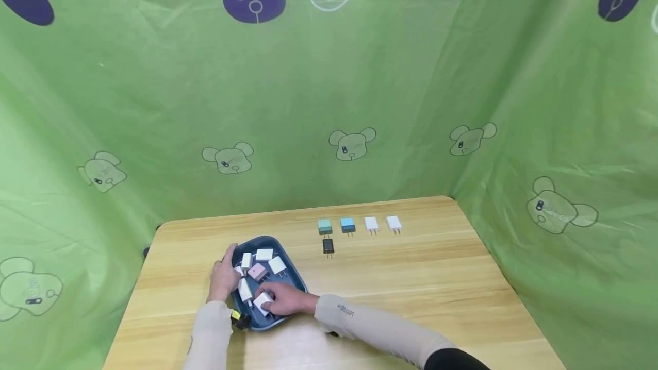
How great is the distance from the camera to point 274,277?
671mm

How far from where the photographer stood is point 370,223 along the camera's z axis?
79.3cm

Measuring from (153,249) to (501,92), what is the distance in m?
1.021

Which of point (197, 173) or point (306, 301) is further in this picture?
point (197, 173)

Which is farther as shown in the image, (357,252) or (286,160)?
(357,252)

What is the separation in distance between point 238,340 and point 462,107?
806 mm

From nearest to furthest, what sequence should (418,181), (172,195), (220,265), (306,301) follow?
1. (306,301)
2. (220,265)
3. (172,195)
4. (418,181)

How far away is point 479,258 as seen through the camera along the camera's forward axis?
2.438ft

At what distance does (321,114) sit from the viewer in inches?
22.44

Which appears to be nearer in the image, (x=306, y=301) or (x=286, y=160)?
(x=306, y=301)

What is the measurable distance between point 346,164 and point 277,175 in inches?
7.86

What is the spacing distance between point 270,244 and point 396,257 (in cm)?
37.0

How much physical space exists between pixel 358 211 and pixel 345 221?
6.7 cm

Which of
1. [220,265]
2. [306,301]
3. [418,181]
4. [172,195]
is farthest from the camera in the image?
[418,181]

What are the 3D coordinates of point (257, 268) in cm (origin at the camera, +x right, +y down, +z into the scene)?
(-19.4, 25.4, 66.7)

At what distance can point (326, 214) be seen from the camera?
2.683ft

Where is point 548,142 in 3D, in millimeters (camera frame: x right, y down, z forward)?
(438, -95, 527)

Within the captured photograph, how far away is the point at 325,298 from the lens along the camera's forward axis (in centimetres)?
49.4

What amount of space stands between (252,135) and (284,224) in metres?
0.340

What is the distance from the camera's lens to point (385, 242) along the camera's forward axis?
0.764m

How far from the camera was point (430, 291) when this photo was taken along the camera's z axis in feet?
2.166

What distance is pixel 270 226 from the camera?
0.784m

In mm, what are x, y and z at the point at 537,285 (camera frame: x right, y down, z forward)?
(461, 247, 585)
